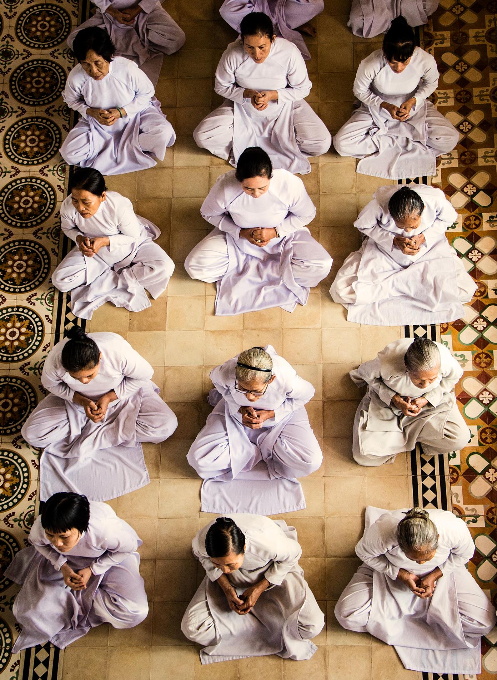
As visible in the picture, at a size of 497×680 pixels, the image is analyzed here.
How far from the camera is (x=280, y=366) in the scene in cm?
356

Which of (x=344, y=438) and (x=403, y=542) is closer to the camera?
(x=403, y=542)

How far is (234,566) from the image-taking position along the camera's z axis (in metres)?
3.28

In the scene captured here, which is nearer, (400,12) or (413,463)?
(413,463)

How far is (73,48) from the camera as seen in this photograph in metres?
4.52

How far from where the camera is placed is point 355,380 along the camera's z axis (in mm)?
3959

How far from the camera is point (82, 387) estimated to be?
146 inches

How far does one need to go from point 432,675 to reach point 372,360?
149 cm

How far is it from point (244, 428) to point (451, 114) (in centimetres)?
225

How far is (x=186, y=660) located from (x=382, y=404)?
153cm

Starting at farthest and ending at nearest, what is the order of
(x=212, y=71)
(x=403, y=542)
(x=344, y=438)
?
(x=212, y=71), (x=344, y=438), (x=403, y=542)

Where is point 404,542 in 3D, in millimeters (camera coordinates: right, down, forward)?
(667, 866, 3271)

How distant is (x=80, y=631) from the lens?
364 cm

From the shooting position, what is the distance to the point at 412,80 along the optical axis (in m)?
4.25

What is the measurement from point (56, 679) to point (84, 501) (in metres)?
0.98

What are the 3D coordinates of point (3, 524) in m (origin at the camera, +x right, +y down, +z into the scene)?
(-1.25, 0.94, 3.89)

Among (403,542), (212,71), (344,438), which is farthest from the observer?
(212,71)

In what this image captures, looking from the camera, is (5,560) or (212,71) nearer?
(5,560)

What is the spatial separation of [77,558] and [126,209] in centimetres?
174

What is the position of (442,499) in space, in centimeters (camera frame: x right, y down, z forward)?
(96, 79, 379)

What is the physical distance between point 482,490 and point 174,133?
2.64 m

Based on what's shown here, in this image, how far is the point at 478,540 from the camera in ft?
12.2

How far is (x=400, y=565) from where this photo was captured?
3477 mm
